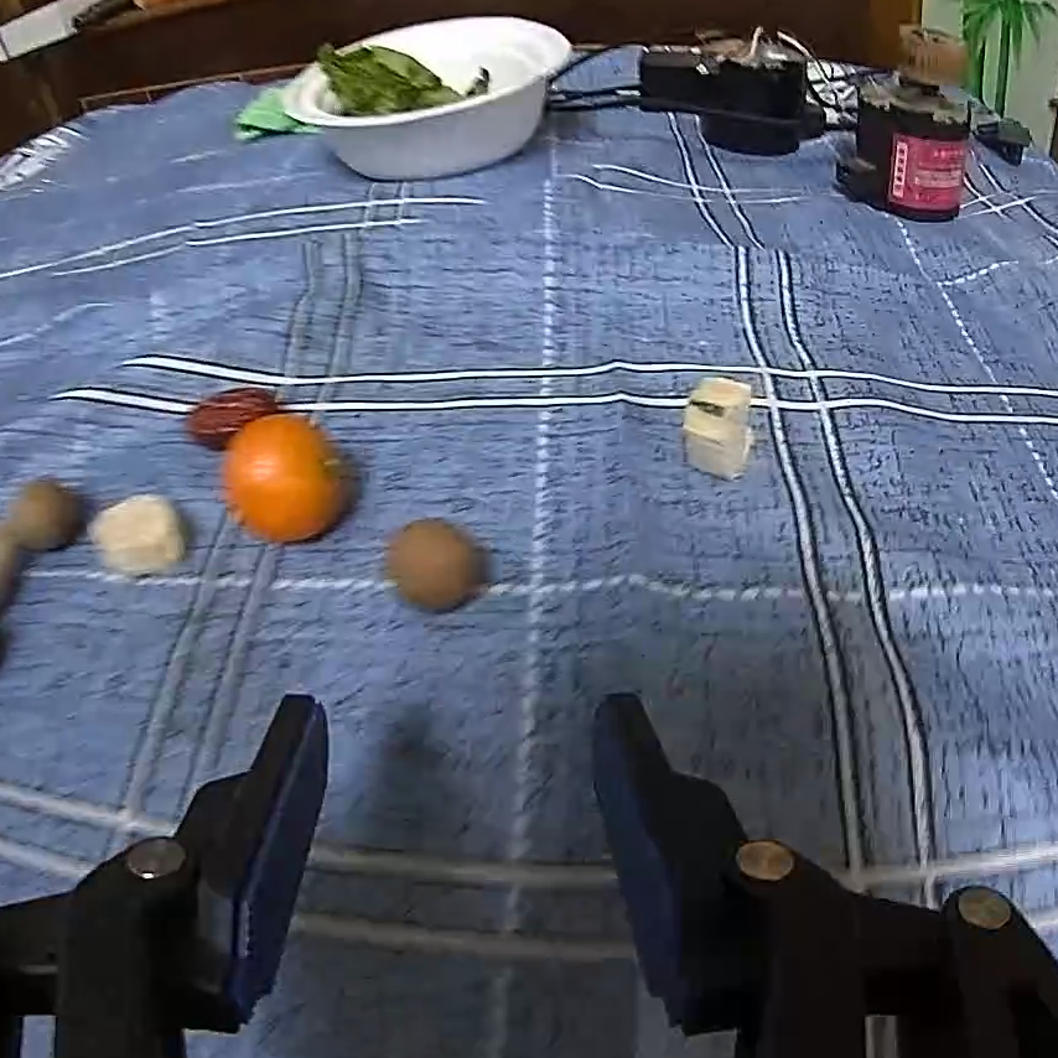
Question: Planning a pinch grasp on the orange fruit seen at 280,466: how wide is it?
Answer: 30 millimetres

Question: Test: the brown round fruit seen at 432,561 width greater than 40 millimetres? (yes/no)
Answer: no

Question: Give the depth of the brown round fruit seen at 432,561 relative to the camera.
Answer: 160 millimetres

